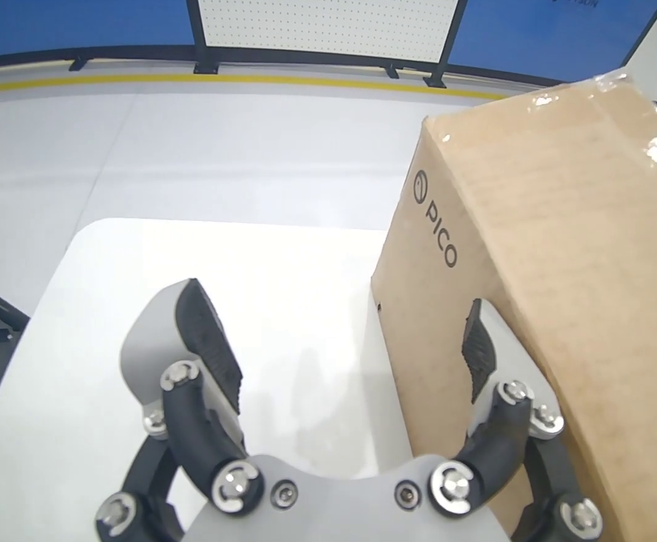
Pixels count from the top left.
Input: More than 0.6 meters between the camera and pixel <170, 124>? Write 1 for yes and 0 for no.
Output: 1
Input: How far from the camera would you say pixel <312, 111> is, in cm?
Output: about 165.3 centimeters
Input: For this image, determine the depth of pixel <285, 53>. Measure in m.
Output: about 1.834 meters
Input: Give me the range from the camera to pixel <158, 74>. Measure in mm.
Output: about 1735 millimeters
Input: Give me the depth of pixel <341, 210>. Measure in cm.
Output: about 121.3 centimeters
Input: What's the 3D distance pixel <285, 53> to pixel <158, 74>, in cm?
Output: about 75.0 centimeters
